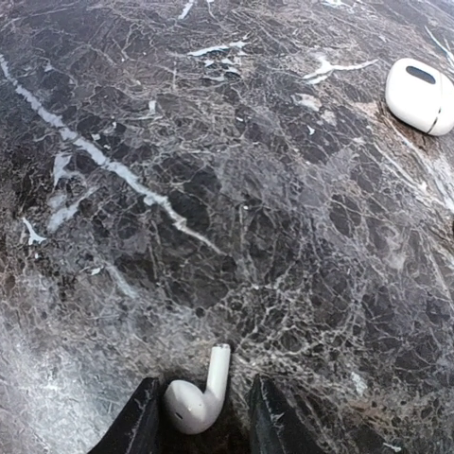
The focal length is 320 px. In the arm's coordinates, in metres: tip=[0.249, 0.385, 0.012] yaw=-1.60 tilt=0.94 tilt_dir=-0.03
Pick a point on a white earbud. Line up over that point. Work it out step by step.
White earbud: pixel (192, 402)
Where the gripper would land: (205, 392)
Offset right in the picture ~ -0.005 m
Offset up in the picture ~ -0.004 m
Picture right, in the arm's axes = (cos(yaw), sin(yaw)) = (cos(-1.60), sin(-1.60)) = (-0.029, -1.000)
Picture up, in the arm's axes = (-sin(yaw), cos(yaw)) = (1.000, -0.029)
Move = offset right * picture right + offset up * picture up = -0.005 * (-0.029, -1.000) + (-0.004) * (1.000, -0.029) = (-0.004, 0.005) m
New position = tip + move = (0.249, 0.385) + (-0.004, 0.005) = (0.245, 0.390) m
Distance to move = sqrt((-0.004)**2 + 0.005**2) = 0.006 m
Already lined up (within 0.02 m)? 0.006 < 0.02, so yes
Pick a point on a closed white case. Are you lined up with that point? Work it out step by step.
Closed white case: pixel (422, 95)
Where the gripper would land: (205, 392)
Offset right in the picture ~ 0.113 m
Offset up in the picture ~ 0.125 m
Picture right, in the arm's axes = (cos(yaw), sin(yaw)) = (cos(-1.60), sin(-1.60)) = (-0.029, -1.000)
Picture up, in the arm's axes = (-sin(yaw), cos(yaw)) = (1.000, -0.029)
Move = offset right * picture right + offset up * picture up = 0.113 * (-0.029, -1.000) + 0.125 * (1.000, -0.029) = (0.122, -0.117) m
New position = tip + move = (0.249, 0.385) + (0.122, -0.117) = (0.371, 0.268) m
Distance to move = sqrt(0.122**2 + (-0.117)**2) = 0.169 m
Lined up (within 0.02 m)? 0.169 >= 0.02, so no
